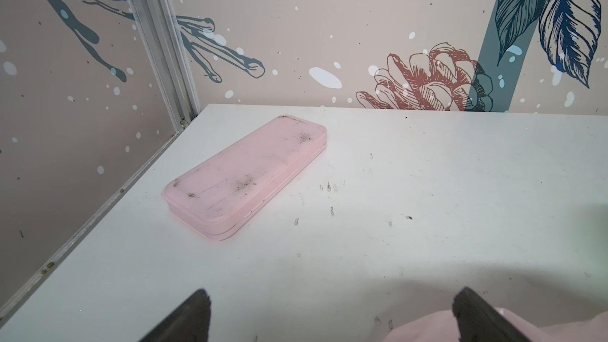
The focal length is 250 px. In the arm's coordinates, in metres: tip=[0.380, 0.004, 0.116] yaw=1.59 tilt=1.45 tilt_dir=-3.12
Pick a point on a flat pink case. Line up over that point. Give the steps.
Flat pink case: at (248, 175)
Going straight down, the gripper lands: below the image
Error right in the image: about -0.087 m
Error up in the image: about 0.167 m
Image right, in the arm's axes = (cos(yaw), sin(yaw)) = (cos(1.59), sin(1.59)) = (-0.019, 1.000)
Image up, in the arm's axes = (-sin(yaw), cos(yaw)) = (-1.000, -0.019)
Move = error right * image right + error up * image up = -0.087 * (-0.019, 1.000) + 0.167 * (-1.000, -0.019) = (-0.165, -0.090) m
New position = tip + move = (0.380, 0.004) + (-0.165, -0.090) = (0.215, -0.086) m
Distance to move = sqrt((-0.165)^2 + (-0.090)^2) = 0.188 m
Lined up before moving (within 0.02 m)? 0.188 >= 0.02, so no
